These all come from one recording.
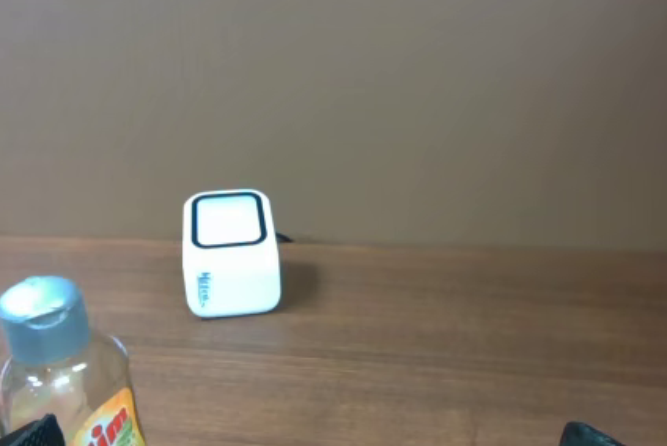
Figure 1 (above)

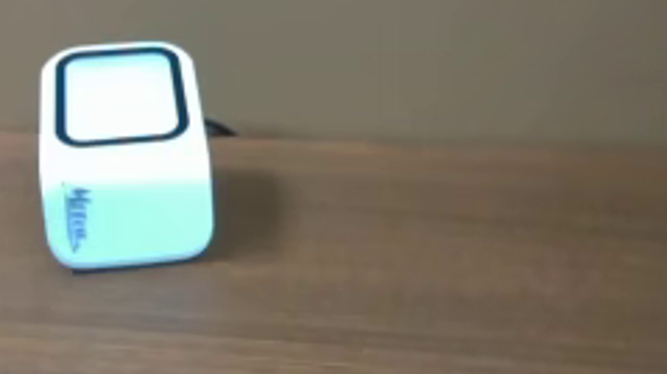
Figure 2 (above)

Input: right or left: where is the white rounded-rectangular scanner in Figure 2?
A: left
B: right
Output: A: left
